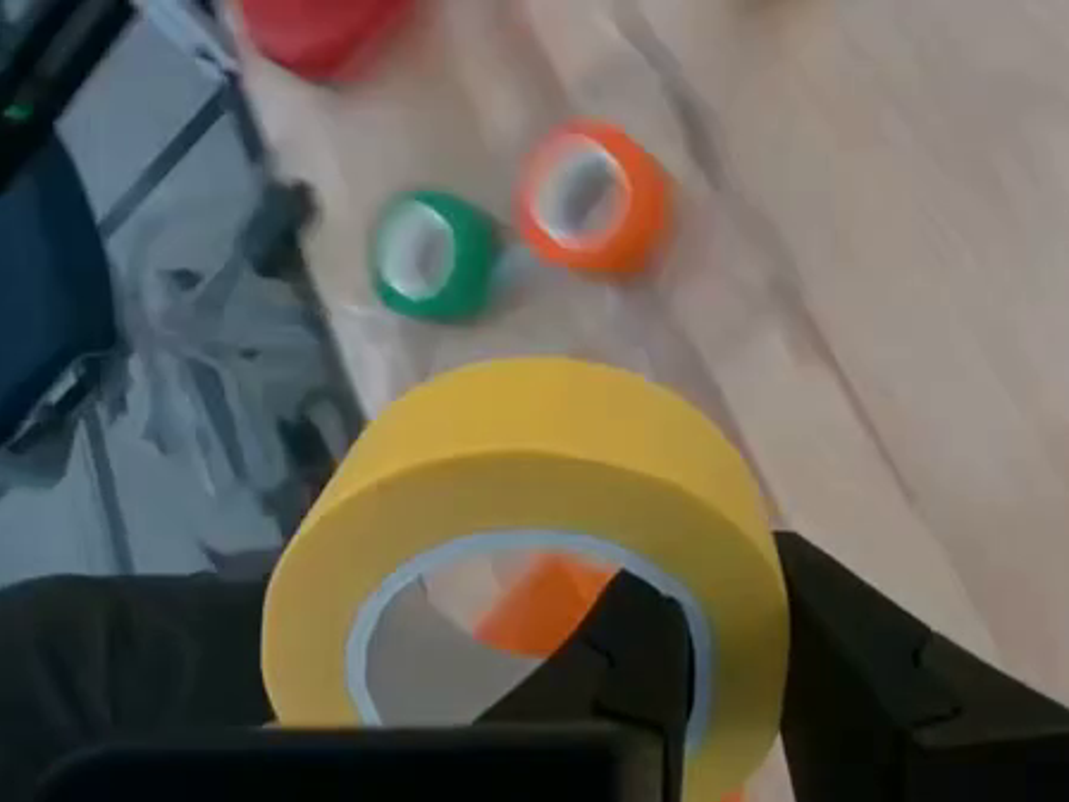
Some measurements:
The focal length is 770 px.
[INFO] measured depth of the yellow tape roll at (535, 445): 7 cm
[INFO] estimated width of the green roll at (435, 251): 6 cm
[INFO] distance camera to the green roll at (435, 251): 36 cm
